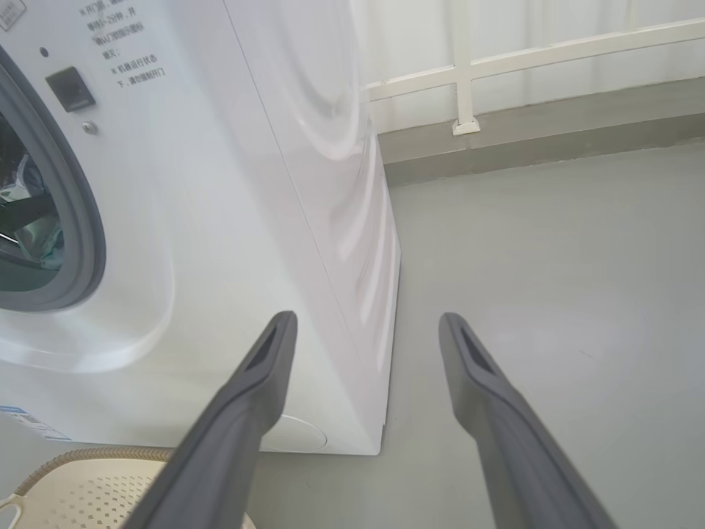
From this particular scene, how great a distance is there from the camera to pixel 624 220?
70.6 centimetres

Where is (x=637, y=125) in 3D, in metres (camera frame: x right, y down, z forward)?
(0.684, -0.336, 0.864)

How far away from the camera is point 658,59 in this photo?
975mm

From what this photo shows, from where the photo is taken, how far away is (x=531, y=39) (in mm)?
949

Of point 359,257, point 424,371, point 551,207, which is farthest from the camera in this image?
point 551,207

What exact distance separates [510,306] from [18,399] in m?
0.765

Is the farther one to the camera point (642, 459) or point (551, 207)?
point (551, 207)

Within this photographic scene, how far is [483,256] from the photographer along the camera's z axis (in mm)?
727

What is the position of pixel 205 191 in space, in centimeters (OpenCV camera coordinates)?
(-9.1, -4.5, 22.6)

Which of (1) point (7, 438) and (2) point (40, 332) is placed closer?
(2) point (40, 332)

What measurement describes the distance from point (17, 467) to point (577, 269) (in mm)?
1059

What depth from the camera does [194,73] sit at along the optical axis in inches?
7.36

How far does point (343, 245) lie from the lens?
38.0cm

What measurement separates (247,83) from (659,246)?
2.401 ft

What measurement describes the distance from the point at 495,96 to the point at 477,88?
6.0 cm

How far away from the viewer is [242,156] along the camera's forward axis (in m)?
0.214

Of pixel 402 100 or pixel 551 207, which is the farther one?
pixel 402 100

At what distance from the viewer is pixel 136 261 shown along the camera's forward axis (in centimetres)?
30.0

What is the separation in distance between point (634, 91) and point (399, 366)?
1058 millimetres

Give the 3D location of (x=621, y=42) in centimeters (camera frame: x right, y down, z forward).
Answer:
(65.6, -54.4, 88.3)

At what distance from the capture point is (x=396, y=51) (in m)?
1.014

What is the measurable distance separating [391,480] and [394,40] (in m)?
1.039

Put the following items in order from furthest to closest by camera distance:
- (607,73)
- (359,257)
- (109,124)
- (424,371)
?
(607,73)
(424,371)
(359,257)
(109,124)
